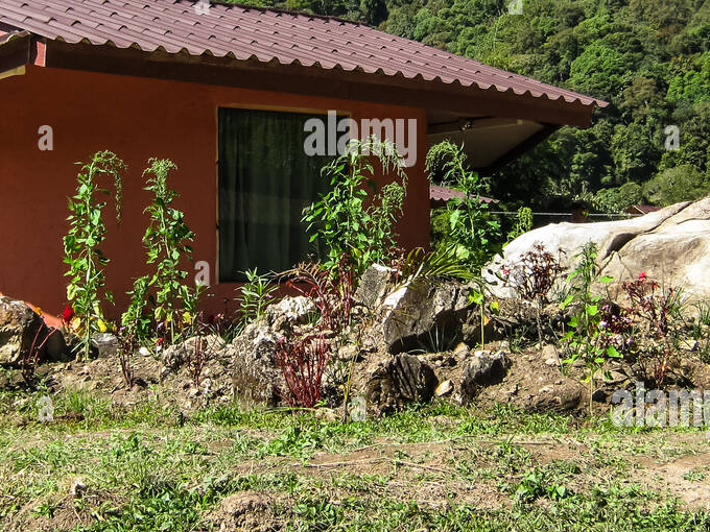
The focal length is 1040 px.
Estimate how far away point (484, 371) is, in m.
6.727
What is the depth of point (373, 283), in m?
7.629
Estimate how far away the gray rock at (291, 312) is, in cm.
760.2
